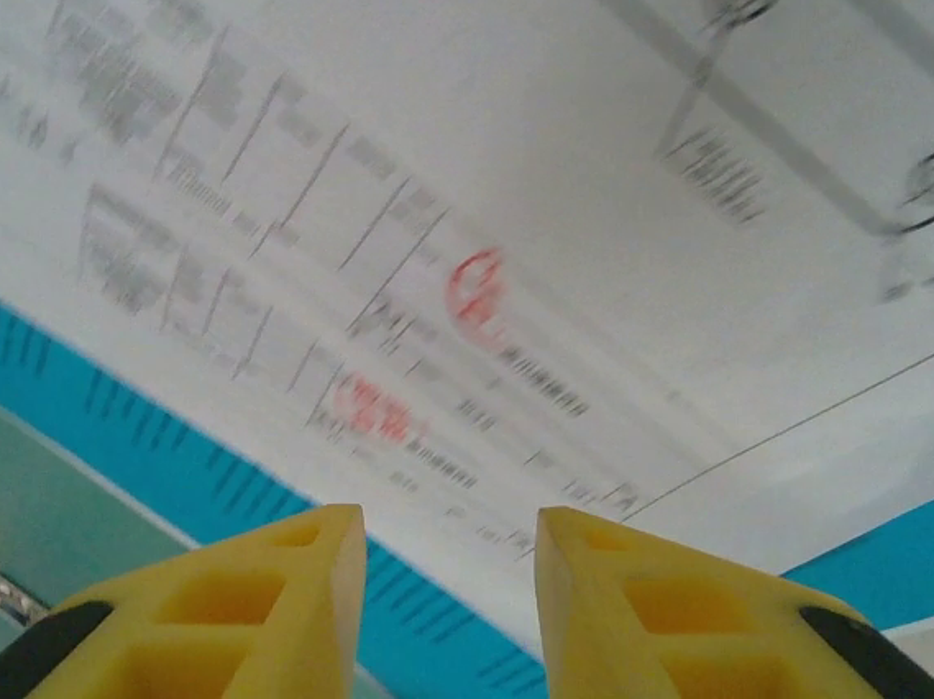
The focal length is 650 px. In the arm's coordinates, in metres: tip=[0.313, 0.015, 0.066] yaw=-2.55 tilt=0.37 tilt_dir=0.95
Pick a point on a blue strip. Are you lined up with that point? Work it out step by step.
Blue strip: at (429, 648)
Spot straight below the gripper: (533, 340)
Error right in the image ≈ -0.026 m
Error up in the image ≈ -0.141 m
Image right, in the arm's axes = (cos(yaw), sin(yaw)) = (cos(-2.55), sin(-2.55)) = (-0.830, -0.558)
Image up, in the arm's axes = (-sin(yaw), cos(yaw)) = (0.558, -0.830)
Move = error right × image right + error up × image up = -0.026 × (-0.830, -0.558) + (-0.141) × (0.558, -0.830) = (-0.057, 0.132) m
New position = tip + move = (0.313, 0.015) + (-0.057, 0.132) = (0.256, 0.147) m
Distance to move = √((-0.057)² + 0.132²) = 0.144 m
Lined up (within 0.02 m)? 0.144 ≥ 0.02, so no
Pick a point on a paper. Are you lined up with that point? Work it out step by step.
Paper: at (512, 215)
Spot straight below the gripper: (533, 340)
Error right in the image ≈ -0.006 m
Error up in the image ≈ 0.027 m
Image right, in the arm's axes = (cos(yaw), sin(yaw)) = (cos(-2.55), sin(-2.55)) = (-0.830, -0.558)
Image up, in the arm's axes = (-sin(yaw), cos(yaw)) = (0.558, -0.830)
Move = error right × image right + error up × image up = -0.006 × (-0.830, -0.558) + 0.027 × (0.558, -0.830) = (0.020, -0.019) m
New position = tip + move = (0.313, 0.015) + (0.020, -0.019) = (0.333, -0.004) m
Distance to move = √(0.020² + (-0.019)²) = 0.028 m
Lined up (within 0.02 m)? 0.028 ≥ 0.02, so no
